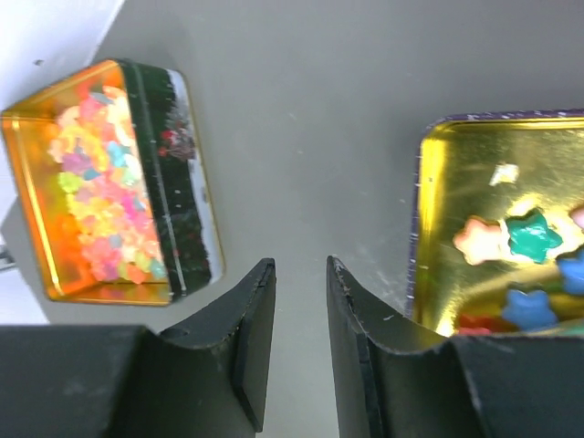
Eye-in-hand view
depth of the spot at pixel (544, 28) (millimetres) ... 165
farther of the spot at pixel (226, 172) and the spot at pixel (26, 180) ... spot at pixel (26, 180)
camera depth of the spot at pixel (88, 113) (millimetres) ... 304
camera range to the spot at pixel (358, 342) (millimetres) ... 63
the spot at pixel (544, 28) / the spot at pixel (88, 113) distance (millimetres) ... 326
